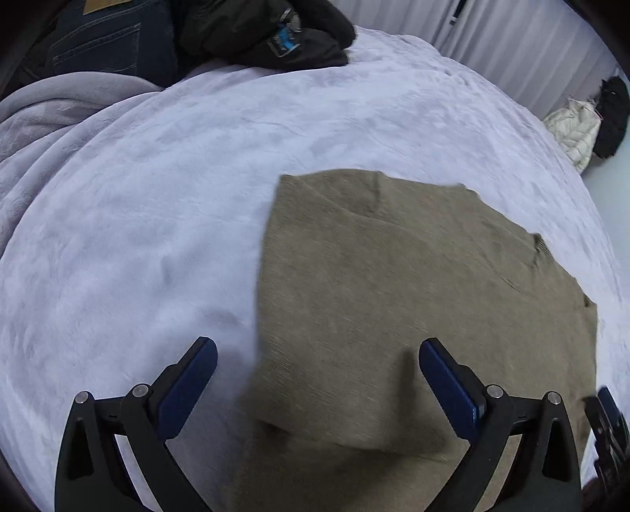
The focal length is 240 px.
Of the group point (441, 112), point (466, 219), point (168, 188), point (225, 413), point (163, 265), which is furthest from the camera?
point (441, 112)

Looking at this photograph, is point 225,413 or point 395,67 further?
point 395,67

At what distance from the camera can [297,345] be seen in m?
0.116

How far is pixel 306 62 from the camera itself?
0.280 meters

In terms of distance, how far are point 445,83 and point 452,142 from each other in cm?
37.3

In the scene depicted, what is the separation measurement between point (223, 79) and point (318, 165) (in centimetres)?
24.5

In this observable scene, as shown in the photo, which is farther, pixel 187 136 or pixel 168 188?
pixel 187 136

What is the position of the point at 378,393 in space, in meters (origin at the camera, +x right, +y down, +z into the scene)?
(0.033, 0.067, 0.113)

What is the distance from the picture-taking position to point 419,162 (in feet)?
0.705

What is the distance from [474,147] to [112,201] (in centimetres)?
42.4

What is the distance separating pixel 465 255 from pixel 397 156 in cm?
11.7

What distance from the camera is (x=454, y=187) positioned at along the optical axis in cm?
19.8

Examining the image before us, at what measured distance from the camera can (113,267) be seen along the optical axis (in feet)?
0.394

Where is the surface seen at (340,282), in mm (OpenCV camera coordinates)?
(13, 9, 137)

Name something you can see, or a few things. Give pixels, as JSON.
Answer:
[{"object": "grey blanket", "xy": [59, 102]}]

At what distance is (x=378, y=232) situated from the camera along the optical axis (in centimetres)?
15.7

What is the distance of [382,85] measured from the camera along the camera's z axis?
1.031 feet

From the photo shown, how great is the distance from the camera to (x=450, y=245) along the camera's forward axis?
0.547 ft
